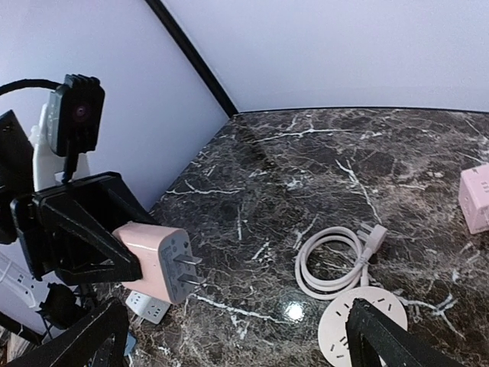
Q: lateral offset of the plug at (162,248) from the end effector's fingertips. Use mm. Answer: Estimate: 39 millimetres to the left.
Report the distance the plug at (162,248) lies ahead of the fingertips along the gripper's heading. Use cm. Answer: Around 3.8 centimetres forward.
